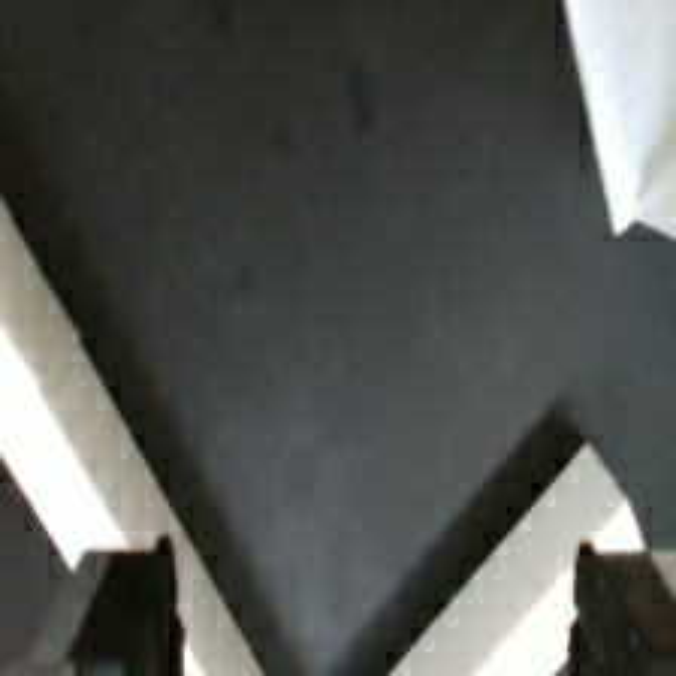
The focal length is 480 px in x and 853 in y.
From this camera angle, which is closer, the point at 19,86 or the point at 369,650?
the point at 19,86

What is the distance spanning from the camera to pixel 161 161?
0.182 metres

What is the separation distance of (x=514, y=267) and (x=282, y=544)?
0.393ft

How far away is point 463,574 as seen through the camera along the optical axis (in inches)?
8.59

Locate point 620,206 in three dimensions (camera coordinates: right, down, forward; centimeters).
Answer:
(11.1, -2.8, 19.1)

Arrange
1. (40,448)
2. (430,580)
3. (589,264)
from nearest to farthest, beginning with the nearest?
(40,448)
(589,264)
(430,580)

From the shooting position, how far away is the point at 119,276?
18.8 centimetres

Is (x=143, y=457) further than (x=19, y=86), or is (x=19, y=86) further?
(x=143, y=457)

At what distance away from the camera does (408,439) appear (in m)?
0.206

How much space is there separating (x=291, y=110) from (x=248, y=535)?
0.343 ft

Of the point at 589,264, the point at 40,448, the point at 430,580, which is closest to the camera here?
the point at 40,448

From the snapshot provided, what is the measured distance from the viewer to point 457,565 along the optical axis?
0.217 meters

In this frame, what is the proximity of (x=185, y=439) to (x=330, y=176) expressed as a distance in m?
0.087

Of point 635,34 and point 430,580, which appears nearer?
point 635,34

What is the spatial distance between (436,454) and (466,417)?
0.051 feet

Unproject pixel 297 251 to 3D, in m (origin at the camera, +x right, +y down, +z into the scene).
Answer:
(-0.018, -0.018, 0.190)

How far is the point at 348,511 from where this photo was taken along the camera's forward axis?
0.210m

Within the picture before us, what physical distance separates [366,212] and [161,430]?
99mm

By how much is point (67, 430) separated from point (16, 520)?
0.055m

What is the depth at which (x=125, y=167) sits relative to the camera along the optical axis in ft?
0.594

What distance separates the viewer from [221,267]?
0.189 meters

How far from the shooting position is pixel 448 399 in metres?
0.204

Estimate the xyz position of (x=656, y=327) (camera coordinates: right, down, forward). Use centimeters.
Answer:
(13.3, -0.1, 20.2)
